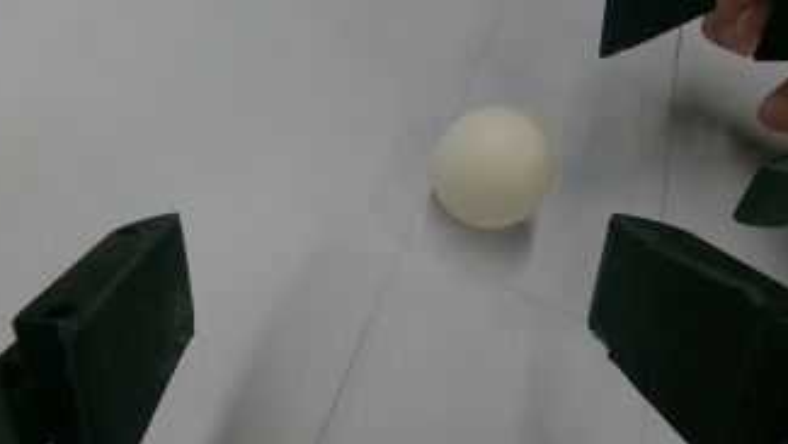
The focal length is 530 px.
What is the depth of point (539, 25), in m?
0.27
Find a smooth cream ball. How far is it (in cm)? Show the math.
Position in the image: (493, 154)
Edge pixels: (435, 167), (554, 167)
Span in pixels = 554 − 435 = 119 px
Actual span ≈ 3.7 cm
Depth = focal length × actual span / span in pixels = 530 × 3.7 / 119 = 16.5 cm
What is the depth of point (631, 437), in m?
0.16
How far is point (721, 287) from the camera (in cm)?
6.2
